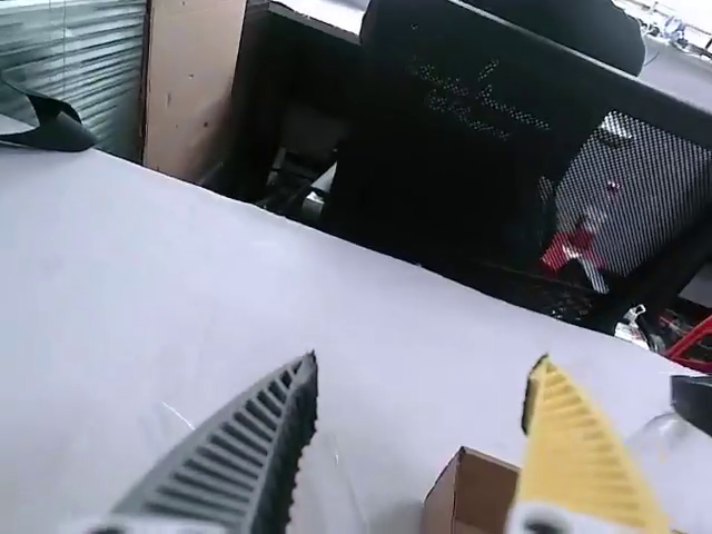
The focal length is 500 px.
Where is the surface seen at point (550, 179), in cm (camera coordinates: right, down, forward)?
(24.4, -11.3, 63.7)

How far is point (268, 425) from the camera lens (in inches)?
3.82

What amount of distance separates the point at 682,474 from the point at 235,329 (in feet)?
1.229

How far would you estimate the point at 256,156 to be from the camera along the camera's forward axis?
2140 mm

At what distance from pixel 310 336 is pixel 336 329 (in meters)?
0.026

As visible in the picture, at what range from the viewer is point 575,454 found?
0.091m

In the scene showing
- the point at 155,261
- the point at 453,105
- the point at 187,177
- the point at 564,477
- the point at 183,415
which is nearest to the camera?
the point at 564,477

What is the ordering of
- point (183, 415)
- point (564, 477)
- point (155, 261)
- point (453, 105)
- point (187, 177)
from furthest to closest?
point (187, 177) → point (453, 105) → point (155, 261) → point (183, 415) → point (564, 477)

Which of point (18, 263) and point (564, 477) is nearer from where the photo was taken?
point (564, 477)

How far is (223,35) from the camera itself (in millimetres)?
1530

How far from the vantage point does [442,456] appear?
1.130 ft

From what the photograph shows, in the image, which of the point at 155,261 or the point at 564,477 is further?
the point at 155,261

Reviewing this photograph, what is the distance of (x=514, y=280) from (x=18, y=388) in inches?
24.18

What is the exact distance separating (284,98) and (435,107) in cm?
156.5

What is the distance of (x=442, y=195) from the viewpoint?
671mm

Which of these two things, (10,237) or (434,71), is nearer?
(10,237)

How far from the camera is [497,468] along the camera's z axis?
27.3cm

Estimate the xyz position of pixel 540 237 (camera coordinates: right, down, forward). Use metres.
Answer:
(0.249, -0.043, 0.685)

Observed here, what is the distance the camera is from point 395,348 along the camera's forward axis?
42.5 centimetres

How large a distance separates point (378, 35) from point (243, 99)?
141.7cm

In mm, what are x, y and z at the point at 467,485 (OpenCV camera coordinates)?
(62, 121, 282)

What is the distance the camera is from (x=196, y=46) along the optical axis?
139.5cm

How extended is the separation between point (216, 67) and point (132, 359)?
56.57 inches
